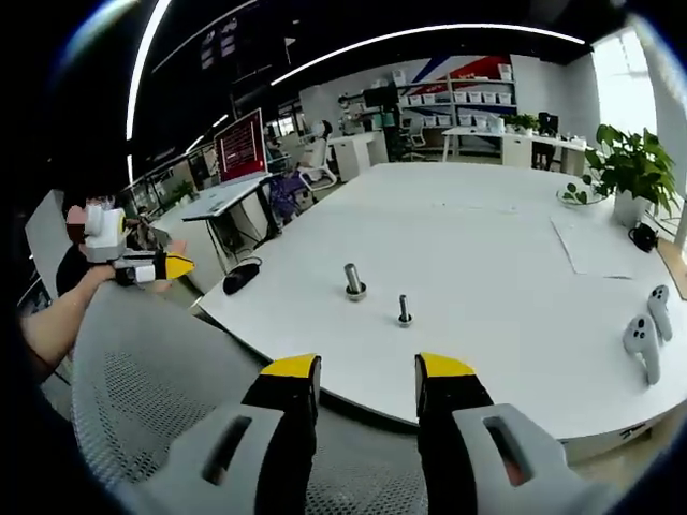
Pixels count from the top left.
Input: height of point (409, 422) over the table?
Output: It's 0 cm up.
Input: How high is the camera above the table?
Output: The camera is at 28 cm.
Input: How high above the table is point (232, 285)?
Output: Its height is 2 cm.
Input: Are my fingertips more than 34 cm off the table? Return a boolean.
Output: False.
